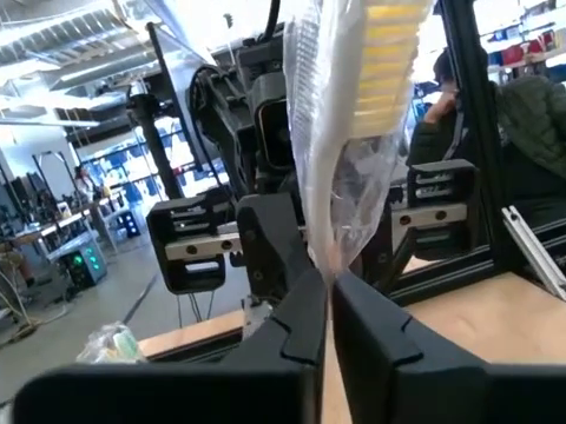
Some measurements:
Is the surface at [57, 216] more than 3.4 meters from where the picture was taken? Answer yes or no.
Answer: Yes.
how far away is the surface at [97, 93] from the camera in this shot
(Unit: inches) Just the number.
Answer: 191.6
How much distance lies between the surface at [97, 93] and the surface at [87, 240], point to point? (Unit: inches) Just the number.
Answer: 74.0
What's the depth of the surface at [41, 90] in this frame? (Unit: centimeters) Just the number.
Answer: 466.1
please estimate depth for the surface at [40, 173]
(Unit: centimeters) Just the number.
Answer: 467.0
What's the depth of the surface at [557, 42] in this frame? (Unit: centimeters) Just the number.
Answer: 352.0
